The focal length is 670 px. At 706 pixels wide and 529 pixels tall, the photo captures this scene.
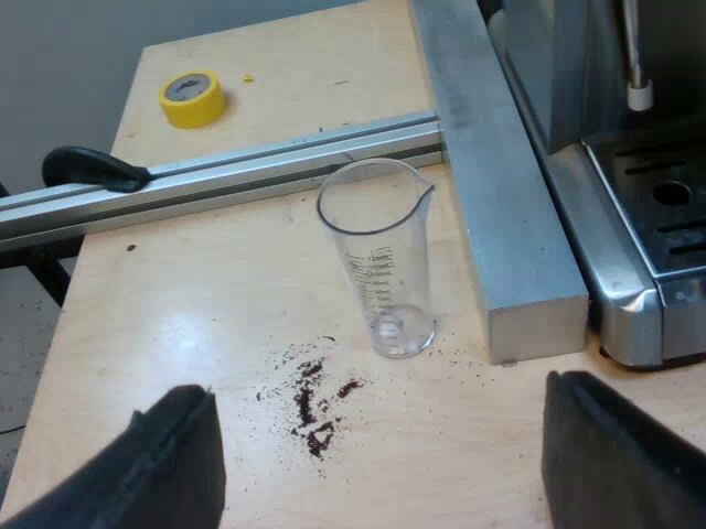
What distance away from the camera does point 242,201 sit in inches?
19.98

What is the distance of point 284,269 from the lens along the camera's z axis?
0.46 m

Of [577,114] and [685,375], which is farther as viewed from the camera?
[577,114]

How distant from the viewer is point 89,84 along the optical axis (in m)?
0.78

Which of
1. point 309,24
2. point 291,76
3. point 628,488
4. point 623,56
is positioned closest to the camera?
point 628,488

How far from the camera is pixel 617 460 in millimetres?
90

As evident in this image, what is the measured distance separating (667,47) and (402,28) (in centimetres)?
31.6

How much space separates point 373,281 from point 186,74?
1.177 ft

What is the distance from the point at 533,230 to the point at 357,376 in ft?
0.42

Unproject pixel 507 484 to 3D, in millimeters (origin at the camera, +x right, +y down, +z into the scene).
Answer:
(72, 100, 330)

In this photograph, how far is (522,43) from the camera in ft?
1.43

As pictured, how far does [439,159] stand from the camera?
49.6 cm

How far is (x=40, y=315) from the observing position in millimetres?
1449

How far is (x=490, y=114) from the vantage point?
0.44 m

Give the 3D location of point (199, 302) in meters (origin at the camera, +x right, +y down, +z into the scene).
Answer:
(-0.109, 0.014, 0.450)

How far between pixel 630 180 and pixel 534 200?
0.05 metres

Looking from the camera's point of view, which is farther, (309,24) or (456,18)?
(309,24)

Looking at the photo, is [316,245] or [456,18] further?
[456,18]

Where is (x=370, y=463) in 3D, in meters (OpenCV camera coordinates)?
(0.004, 0.095, 0.350)

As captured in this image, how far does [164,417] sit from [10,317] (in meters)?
1.54

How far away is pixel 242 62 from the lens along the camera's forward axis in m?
0.64

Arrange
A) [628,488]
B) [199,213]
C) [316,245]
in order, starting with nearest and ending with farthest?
[628,488] → [316,245] → [199,213]

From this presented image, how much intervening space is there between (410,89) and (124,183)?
243mm
